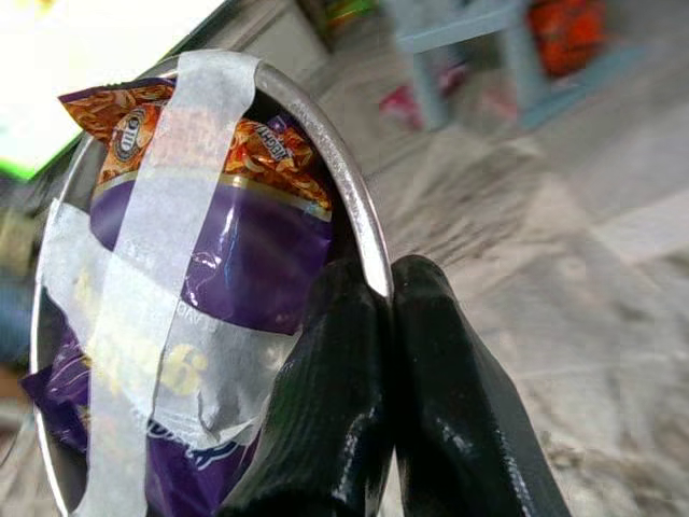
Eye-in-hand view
| measured depth of the bowl at (369, 235) | 0.092 m. |
| closer to viewer the point at (226, 273) vs the point at (545, 56) | The point at (226, 273). |
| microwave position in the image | No microwave visible. |
